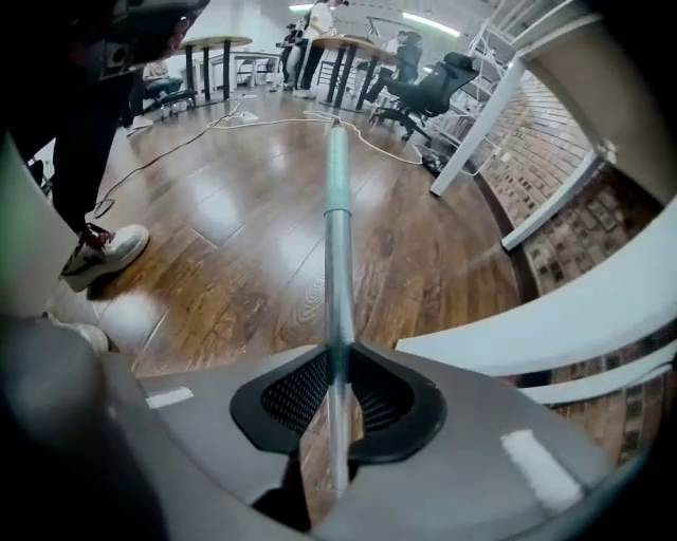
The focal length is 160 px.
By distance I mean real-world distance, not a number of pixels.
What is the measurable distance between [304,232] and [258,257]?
0.375 feet

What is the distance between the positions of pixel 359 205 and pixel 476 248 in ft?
1.665

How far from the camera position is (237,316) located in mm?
238

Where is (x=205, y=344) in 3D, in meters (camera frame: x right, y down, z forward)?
(-0.223, 0.132, 0.200)

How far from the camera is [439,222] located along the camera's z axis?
0.528m

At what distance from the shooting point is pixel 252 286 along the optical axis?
26.9cm

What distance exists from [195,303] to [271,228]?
219 millimetres

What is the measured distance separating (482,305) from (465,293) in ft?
0.277

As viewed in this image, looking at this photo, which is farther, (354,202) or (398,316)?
(354,202)

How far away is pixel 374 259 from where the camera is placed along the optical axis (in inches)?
14.37

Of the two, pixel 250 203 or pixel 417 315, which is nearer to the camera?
pixel 417 315

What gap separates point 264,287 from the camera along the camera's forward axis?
0.901ft

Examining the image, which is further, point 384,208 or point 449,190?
point 449,190

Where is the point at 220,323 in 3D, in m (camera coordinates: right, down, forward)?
(-0.204, 0.099, 0.224)

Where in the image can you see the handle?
[336,202]

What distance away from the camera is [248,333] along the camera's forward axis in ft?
0.758

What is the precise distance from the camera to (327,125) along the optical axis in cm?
82.3

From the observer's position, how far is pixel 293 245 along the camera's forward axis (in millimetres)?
332
